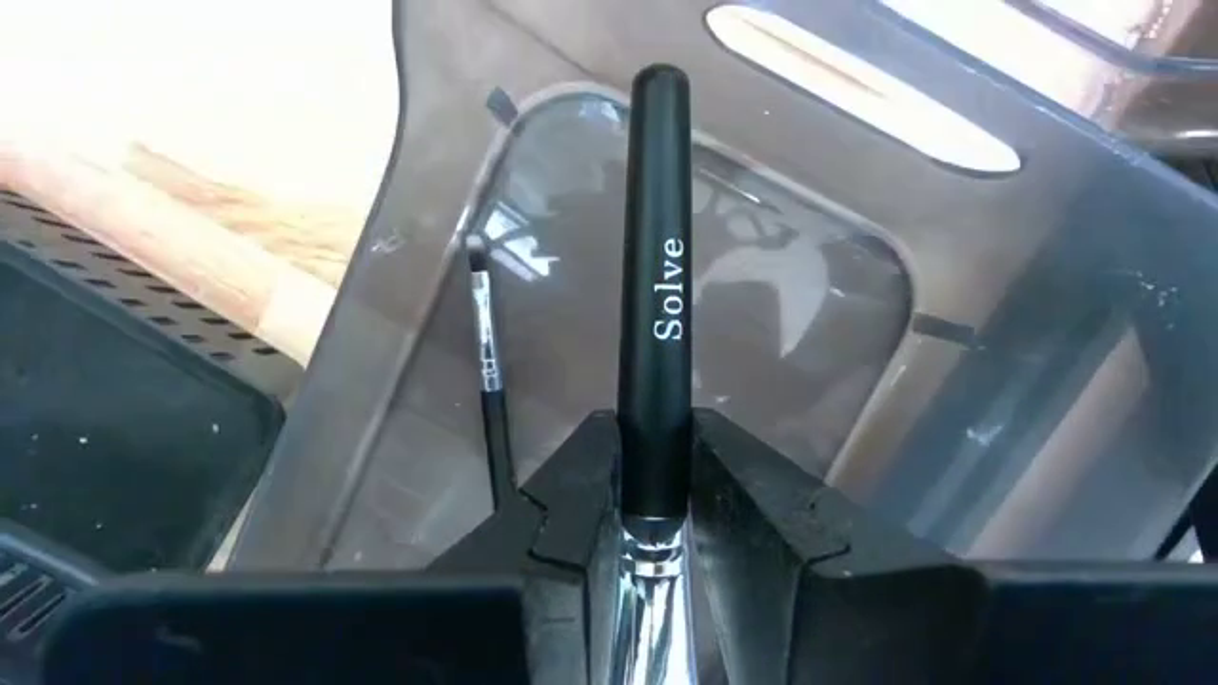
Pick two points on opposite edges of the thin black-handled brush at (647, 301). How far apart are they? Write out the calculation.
Real size ≈ 1.0 cm
Edge pixels: (623, 301), (687, 301)
Apparent size = 687 - 623 = 64 px
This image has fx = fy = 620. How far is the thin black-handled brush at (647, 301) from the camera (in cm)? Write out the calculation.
Depth = focal length × real size / apparent size = 620 × 1.0 / 64 = 9.7 cm
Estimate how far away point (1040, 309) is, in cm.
16.0
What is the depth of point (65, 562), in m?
0.172
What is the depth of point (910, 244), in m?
0.159
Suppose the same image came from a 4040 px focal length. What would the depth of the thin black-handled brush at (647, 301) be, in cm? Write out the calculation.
Depth = focal length × real size / apparent size = 4040 × 1.0 / 64 = 63.1 cm
